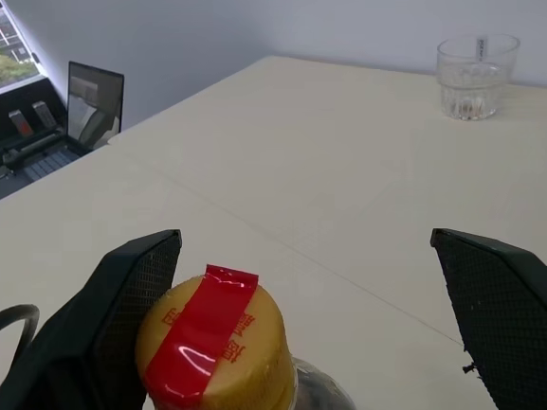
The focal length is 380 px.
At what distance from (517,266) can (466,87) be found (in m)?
0.43

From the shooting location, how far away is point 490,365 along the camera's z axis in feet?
0.25

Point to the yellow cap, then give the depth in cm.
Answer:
(215, 352), 6.4 cm

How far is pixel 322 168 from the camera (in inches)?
16.77

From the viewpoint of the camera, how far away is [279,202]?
0.39 m

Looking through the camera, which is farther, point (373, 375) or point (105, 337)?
point (373, 375)

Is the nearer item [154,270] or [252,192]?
[154,270]

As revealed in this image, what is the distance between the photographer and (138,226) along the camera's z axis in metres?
0.41

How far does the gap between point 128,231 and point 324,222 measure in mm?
212

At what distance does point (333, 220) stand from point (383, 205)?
5.1 cm

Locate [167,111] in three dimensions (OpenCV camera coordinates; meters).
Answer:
(-0.194, -0.171, 0.674)

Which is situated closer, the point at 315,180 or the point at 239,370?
the point at 239,370

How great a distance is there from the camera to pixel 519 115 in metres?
0.43

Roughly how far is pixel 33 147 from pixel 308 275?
3.107 feet

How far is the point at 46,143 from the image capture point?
3.181ft

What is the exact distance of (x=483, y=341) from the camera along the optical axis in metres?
0.08

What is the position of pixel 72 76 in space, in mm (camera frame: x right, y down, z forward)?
(-495, -317, 900)

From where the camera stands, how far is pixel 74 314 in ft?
0.20
